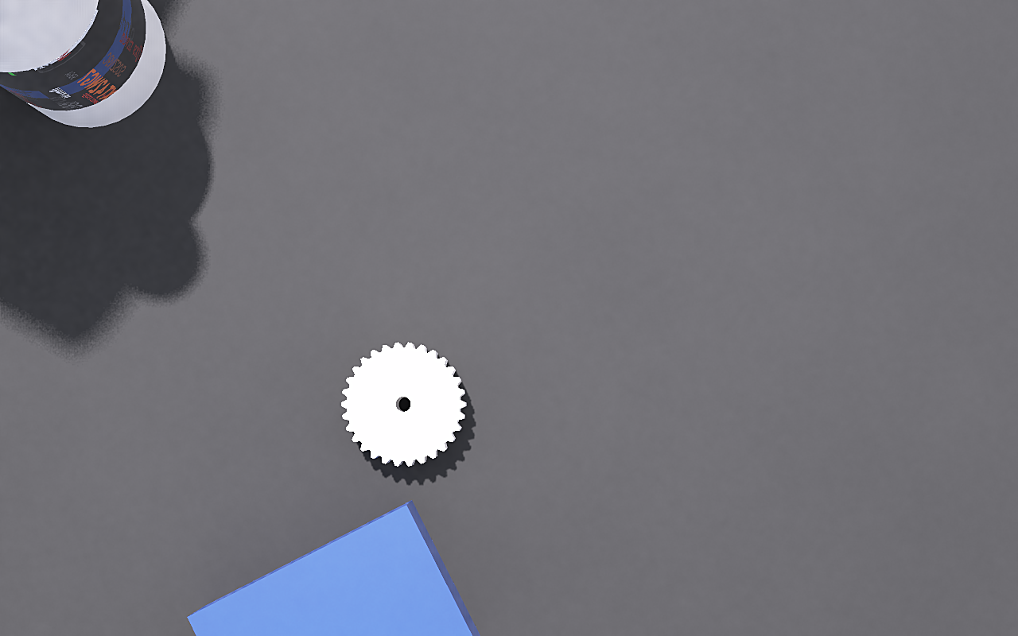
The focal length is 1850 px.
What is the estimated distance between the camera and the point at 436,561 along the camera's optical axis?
673mm

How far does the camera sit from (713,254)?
712 mm

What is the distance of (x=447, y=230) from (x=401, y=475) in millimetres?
96

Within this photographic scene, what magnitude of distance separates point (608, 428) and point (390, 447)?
0.278 ft

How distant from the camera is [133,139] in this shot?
714mm

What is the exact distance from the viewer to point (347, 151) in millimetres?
714

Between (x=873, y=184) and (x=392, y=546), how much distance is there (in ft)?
0.758

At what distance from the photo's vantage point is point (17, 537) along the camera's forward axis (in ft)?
2.317

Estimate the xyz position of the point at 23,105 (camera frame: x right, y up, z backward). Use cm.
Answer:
(-18.7, 8.2, -71.5)

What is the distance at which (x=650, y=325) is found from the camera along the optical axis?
71.1cm

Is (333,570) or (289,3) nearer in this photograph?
(333,570)

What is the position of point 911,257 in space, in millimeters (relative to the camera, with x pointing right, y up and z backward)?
(155, 23, -712)

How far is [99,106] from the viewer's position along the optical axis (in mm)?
680

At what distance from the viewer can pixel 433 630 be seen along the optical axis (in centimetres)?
66.6

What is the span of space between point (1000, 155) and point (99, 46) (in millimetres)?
341

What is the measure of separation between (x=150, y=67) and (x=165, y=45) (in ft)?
0.071

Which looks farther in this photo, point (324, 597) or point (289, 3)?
point (289, 3)

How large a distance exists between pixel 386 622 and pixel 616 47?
9.29 inches

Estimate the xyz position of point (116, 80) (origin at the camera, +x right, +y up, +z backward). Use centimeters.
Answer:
(-14.1, 8.5, -66.5)

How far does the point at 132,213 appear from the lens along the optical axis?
71.3 centimetres
